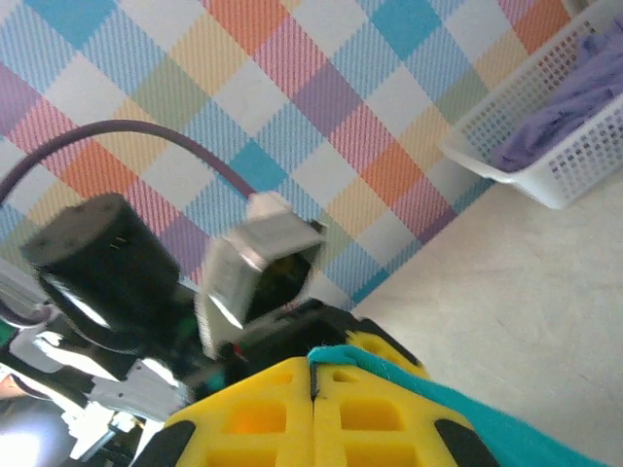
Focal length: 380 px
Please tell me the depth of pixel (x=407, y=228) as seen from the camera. roughly 72.2 cm
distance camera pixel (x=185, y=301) roughly 23.3 cm
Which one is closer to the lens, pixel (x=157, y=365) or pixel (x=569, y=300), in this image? pixel (x=157, y=365)
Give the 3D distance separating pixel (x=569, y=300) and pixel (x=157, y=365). roughly 42.2 cm
